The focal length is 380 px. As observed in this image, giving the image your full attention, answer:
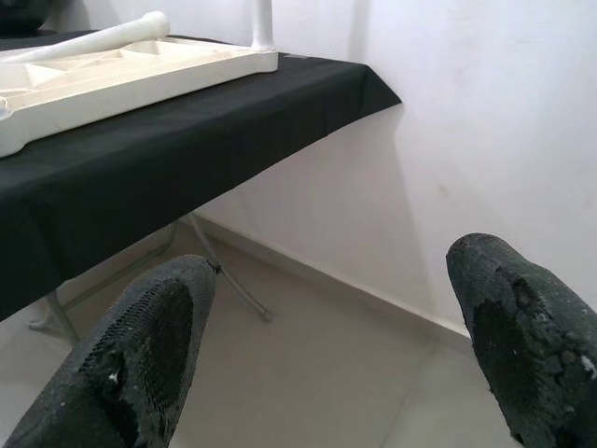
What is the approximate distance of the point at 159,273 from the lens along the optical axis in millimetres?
81

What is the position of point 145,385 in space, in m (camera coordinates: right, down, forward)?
(-0.027, 0.029, 0.066)

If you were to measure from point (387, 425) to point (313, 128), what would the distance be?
68.0 centimetres

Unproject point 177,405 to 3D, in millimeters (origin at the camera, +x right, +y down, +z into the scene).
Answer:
(-25, 39, 78)

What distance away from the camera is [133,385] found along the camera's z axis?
6.3 centimetres

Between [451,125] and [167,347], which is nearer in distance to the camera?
[167,347]

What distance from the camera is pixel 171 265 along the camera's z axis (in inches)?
3.38

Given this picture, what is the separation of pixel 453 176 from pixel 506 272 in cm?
76.2

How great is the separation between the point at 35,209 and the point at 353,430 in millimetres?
792

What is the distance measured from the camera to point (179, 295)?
0.258 ft

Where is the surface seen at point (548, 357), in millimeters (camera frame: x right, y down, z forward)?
(41, 23, 62)

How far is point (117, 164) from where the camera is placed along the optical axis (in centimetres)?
36.8

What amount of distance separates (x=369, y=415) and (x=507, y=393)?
0.905 meters

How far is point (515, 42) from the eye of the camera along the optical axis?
622 mm

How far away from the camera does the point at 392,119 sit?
0.784m

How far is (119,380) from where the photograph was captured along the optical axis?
61 millimetres

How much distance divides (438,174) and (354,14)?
0.358 meters

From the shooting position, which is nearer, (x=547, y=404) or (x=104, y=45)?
(x=547, y=404)

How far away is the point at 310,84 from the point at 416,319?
68.9 centimetres

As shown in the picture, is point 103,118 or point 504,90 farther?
point 504,90

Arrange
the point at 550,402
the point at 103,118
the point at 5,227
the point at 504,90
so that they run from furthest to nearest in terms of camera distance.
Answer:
the point at 504,90 > the point at 103,118 > the point at 5,227 > the point at 550,402

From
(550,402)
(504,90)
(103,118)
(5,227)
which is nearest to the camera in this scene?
(550,402)

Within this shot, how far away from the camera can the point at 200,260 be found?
0.093 m
